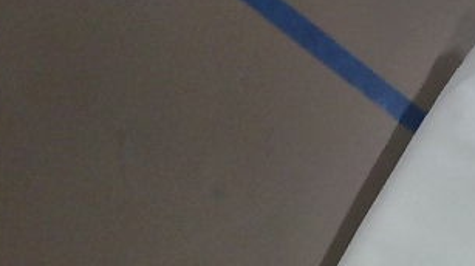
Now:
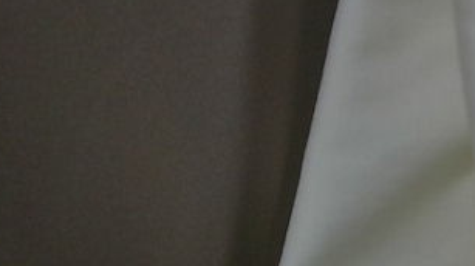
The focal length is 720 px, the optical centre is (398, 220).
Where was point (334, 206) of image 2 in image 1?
out of view
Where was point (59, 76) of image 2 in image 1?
[143, 231]
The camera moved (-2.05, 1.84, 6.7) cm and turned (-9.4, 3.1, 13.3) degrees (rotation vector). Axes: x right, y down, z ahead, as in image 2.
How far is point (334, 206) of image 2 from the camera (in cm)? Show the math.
In image 1: out of view, so can't triangulate
Depth ≈ 17.8 cm
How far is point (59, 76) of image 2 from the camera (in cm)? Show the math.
In image 1: (143, 231)
Lens distortion: small
Without the rotation = (143, 231) rotated by (9.4, -3.1, -13.3) degrees = (93, 177)
Disparity in y = 177 - 76 = 101 px
Pixels from centre = 177 - 220 = -43 px
Depth = (focal length · move down - pixels from centre · move ahead) / disparity = (720 · 1.84 - (-43) · 6.7) / 101 = (1324.8 - (-288.1)) / 101 = 1612.9 / 101 = 16.0 cm
